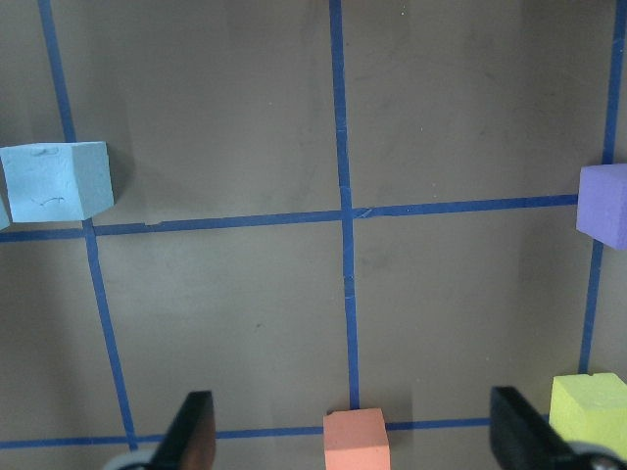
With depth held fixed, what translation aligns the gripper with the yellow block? right: 24.2 cm; down: 12.8 cm
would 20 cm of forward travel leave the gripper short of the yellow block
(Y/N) Y
